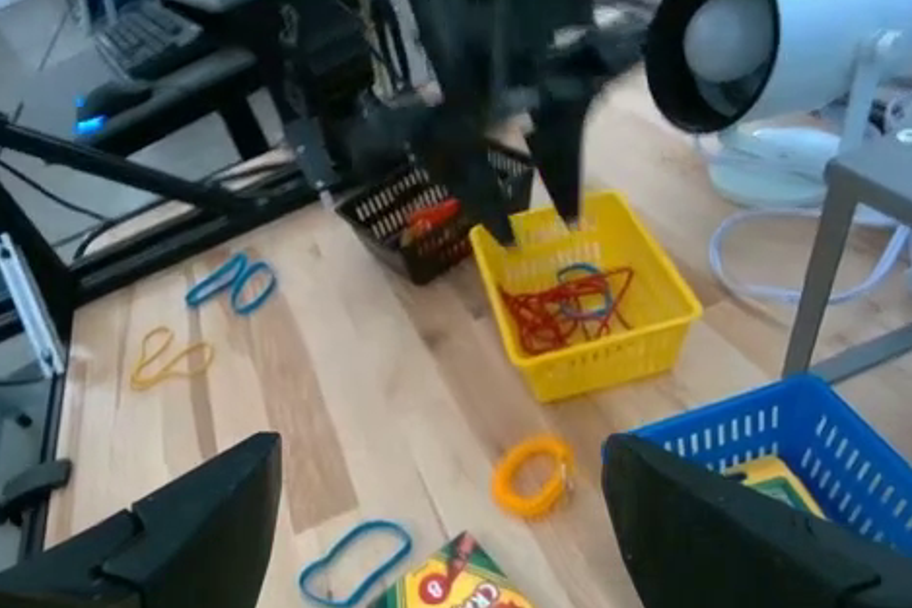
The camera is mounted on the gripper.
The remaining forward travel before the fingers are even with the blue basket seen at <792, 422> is 19 cm.
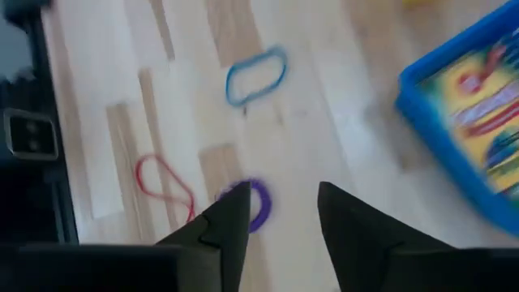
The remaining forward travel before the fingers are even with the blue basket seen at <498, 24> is 13 cm.
